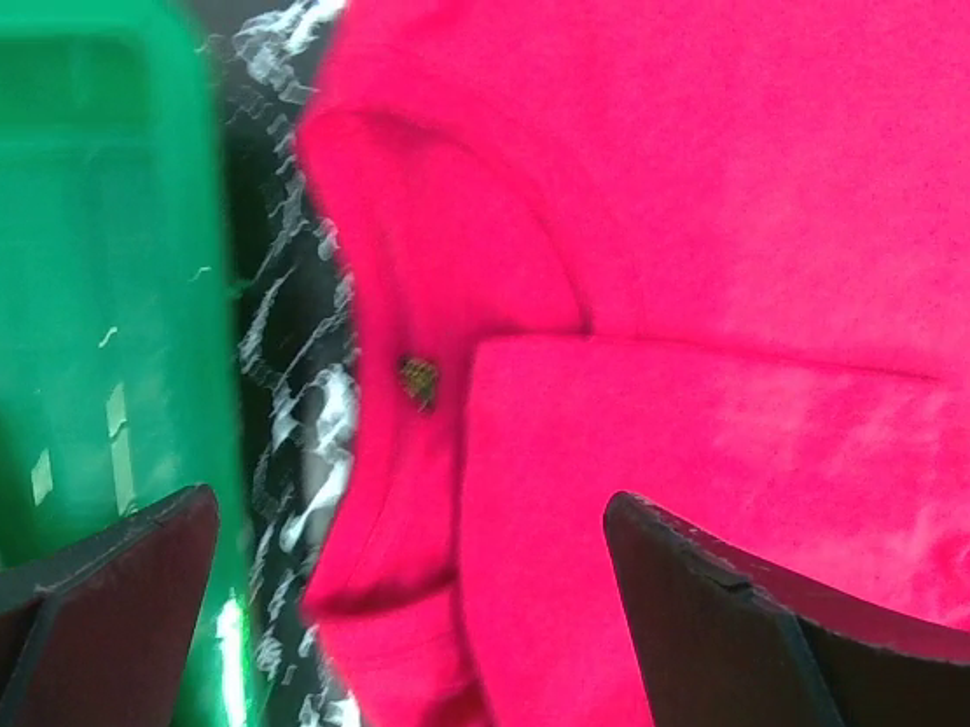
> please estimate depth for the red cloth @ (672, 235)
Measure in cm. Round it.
21 cm
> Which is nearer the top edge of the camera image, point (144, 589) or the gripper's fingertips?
the gripper's fingertips
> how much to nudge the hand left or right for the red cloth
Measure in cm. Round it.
right 8 cm
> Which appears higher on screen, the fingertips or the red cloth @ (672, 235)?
the red cloth @ (672, 235)
